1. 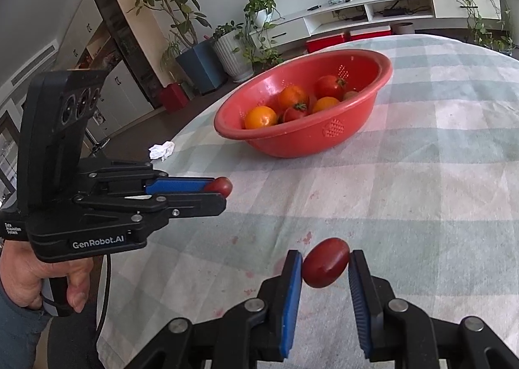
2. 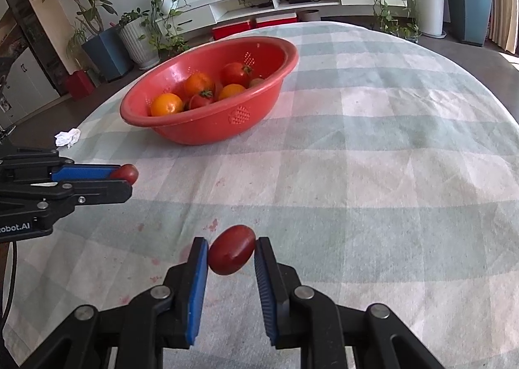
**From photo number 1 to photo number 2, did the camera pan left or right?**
right

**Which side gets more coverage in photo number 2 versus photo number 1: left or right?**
right

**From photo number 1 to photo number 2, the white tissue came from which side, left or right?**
right

